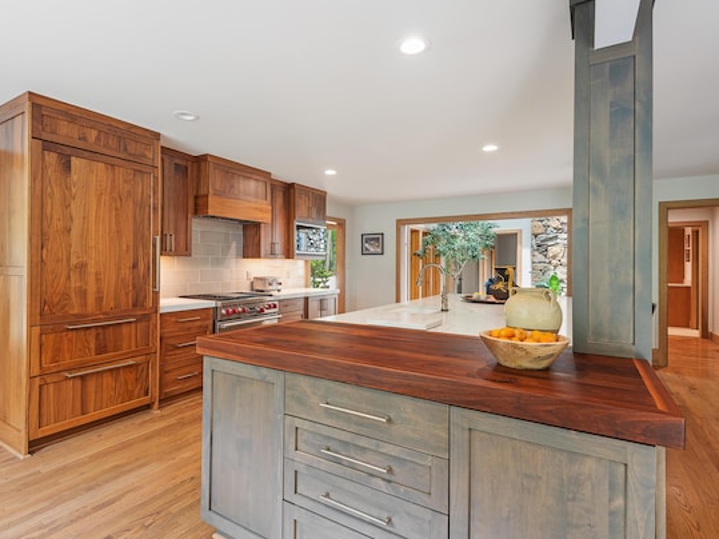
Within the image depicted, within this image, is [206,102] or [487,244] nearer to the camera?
[206,102]

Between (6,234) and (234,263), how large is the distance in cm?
236

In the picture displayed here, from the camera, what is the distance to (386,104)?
269cm

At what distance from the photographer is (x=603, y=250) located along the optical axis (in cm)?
150

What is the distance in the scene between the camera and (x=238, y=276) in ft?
15.8

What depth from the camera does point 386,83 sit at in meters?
2.37

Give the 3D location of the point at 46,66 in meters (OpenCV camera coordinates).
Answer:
(-1.70, -1.10, 2.08)

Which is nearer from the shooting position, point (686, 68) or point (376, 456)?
point (376, 456)

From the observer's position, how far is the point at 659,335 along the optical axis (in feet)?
17.1

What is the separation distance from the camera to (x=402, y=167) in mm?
4404

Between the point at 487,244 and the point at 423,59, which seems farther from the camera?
the point at 487,244

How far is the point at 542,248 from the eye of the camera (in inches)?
312

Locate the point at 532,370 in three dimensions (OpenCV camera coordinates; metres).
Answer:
(0.54, 0.31, 1.28)

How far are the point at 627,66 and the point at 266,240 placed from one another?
3852mm

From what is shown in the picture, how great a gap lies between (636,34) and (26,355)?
3.48m

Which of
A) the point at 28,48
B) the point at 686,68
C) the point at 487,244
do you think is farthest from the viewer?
the point at 487,244

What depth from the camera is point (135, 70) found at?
2.15 meters

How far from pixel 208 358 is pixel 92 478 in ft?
4.25

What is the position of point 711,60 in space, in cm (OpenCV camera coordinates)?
(188, -112, 224)

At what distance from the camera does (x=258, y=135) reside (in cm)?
329

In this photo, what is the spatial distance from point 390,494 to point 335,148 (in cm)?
304

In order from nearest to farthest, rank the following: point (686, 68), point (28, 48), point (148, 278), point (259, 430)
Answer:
point (259, 430), point (28, 48), point (686, 68), point (148, 278)

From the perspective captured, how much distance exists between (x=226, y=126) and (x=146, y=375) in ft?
6.78
